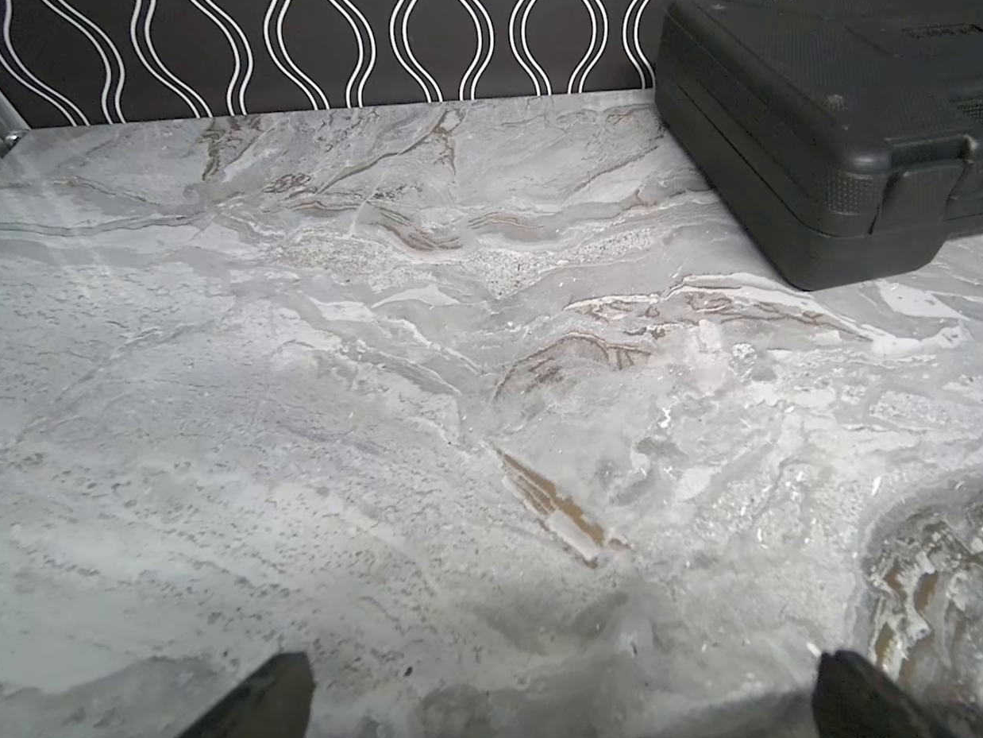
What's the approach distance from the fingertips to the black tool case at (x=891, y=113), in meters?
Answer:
0.170m forward.
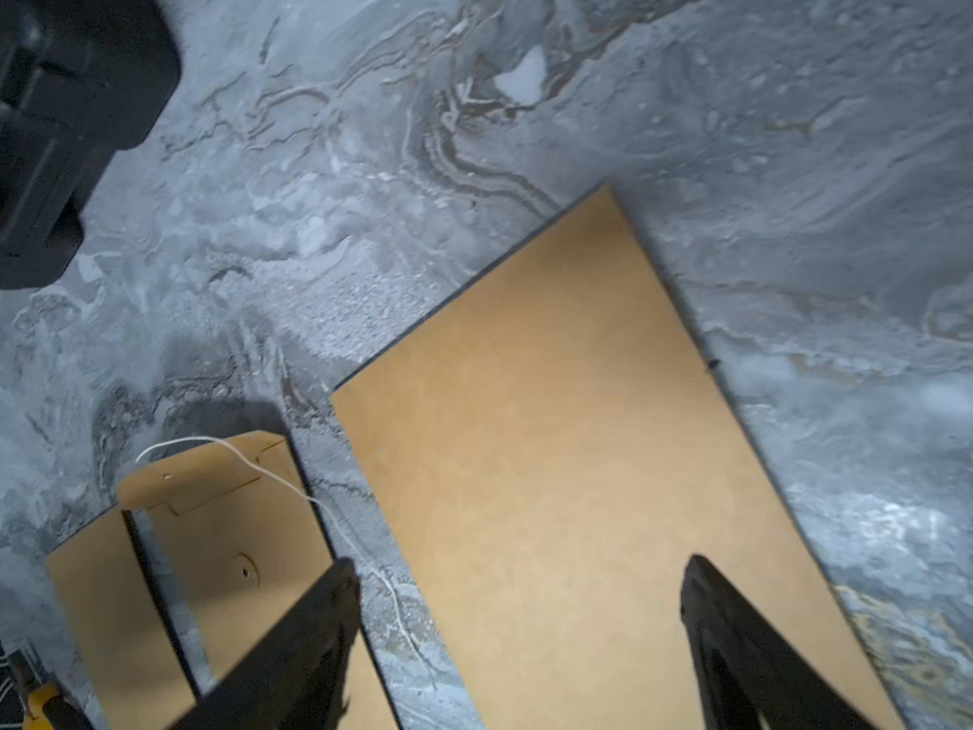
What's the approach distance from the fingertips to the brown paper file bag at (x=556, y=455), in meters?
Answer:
0.079m forward.
